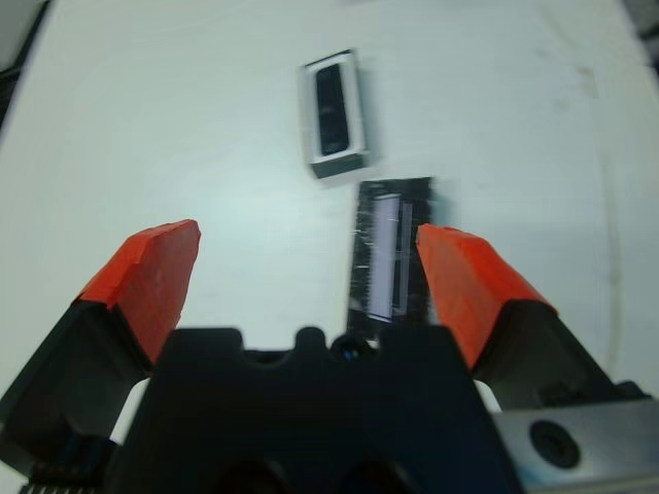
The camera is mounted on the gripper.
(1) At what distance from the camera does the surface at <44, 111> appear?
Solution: 44.9 centimeters.
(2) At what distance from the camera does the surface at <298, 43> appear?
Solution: 30.9 centimeters.
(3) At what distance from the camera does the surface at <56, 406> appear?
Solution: 6.0 centimeters.
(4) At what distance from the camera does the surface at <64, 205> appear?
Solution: 37.8 centimeters.
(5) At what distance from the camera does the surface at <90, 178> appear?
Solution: 37.2 centimeters.
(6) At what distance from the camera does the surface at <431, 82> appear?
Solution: 24.8 centimeters.
